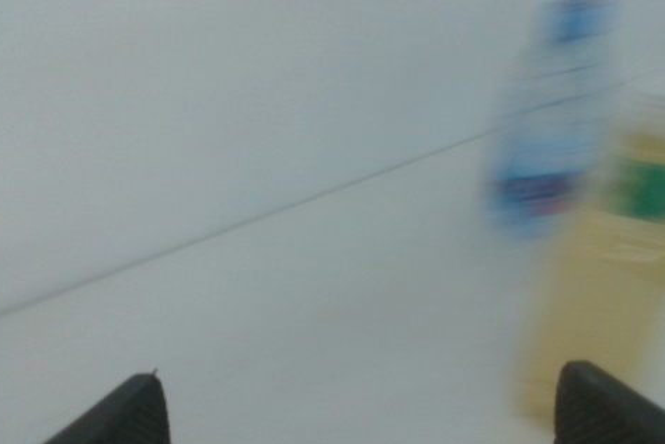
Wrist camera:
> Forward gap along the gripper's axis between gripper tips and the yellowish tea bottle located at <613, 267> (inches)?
Around 7.4 inches to go.
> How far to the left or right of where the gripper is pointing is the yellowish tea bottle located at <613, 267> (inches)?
Maybe 5.1 inches right.
